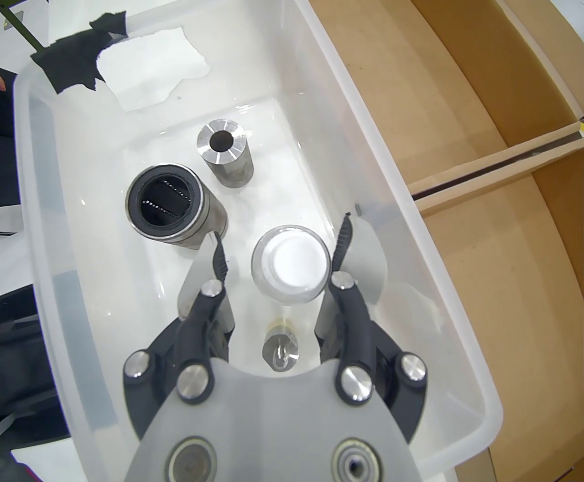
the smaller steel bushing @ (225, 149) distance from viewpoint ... 0.168 meters.
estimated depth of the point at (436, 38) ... 0.237 meters.
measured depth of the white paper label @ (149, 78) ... 0.164 meters.
